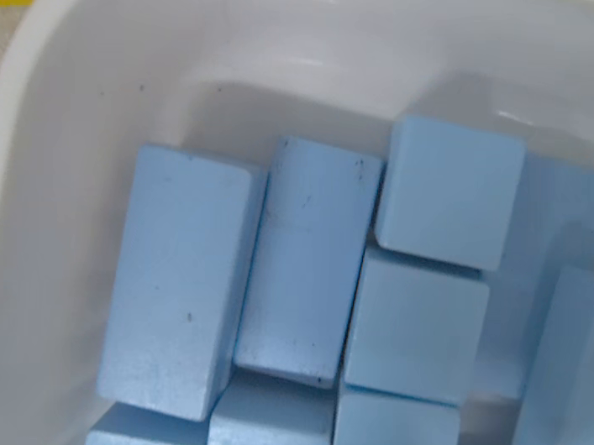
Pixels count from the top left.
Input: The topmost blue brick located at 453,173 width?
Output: Maybe 3.2 cm.
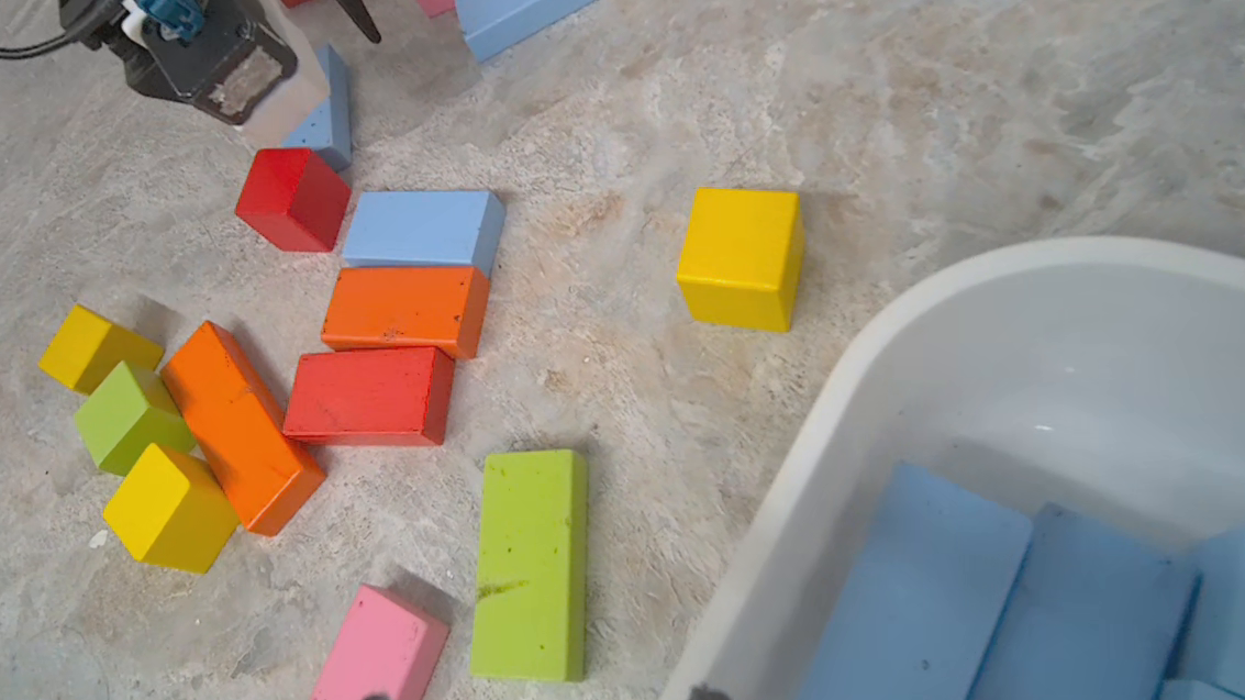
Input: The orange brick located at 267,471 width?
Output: Maybe 3.5 cm.
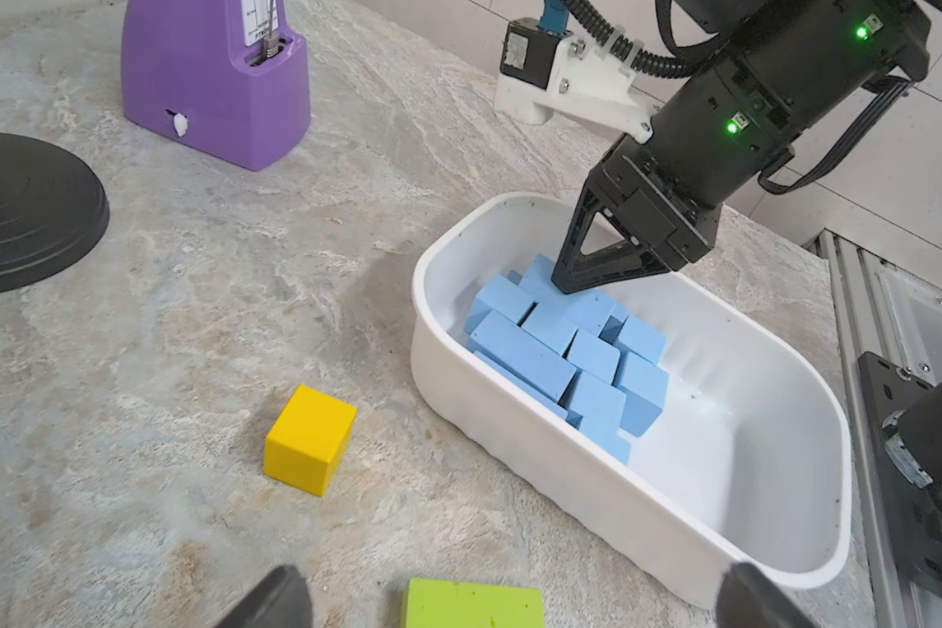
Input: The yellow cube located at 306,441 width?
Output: Maybe 3.2 cm.
